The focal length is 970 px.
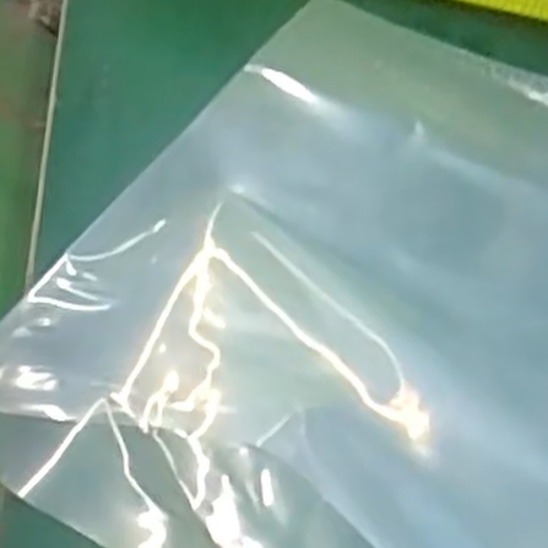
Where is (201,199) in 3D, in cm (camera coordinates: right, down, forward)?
(-2.9, -3.0, 38.4)

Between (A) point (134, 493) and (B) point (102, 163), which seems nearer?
(A) point (134, 493)

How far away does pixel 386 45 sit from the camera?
0.467 m

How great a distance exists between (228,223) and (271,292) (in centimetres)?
3.4

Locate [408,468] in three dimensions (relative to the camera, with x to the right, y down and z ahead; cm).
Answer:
(4.5, 6.5, 32.9)

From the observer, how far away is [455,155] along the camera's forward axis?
42.6 centimetres

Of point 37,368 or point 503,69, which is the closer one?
point 37,368

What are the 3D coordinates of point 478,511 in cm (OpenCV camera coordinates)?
(6.5, 7.7, 31.9)

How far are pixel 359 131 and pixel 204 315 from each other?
12.3cm

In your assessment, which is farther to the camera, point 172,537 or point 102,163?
point 102,163

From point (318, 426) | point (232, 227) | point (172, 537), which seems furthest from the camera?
point (232, 227)

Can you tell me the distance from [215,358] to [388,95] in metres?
0.163

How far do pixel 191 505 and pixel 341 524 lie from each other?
48 millimetres

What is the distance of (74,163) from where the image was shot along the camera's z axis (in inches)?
15.76

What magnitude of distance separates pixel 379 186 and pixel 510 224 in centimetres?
5.5

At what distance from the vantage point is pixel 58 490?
0.300 m

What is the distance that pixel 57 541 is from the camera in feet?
0.950

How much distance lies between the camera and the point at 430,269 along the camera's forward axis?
1.263ft

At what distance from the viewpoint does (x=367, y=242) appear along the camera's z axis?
0.394 m

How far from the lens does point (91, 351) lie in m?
0.311

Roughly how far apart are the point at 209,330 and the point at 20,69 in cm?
124.3

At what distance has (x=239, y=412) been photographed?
1.096 ft

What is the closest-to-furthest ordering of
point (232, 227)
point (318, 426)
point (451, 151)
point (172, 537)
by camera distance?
point (172, 537), point (318, 426), point (232, 227), point (451, 151)
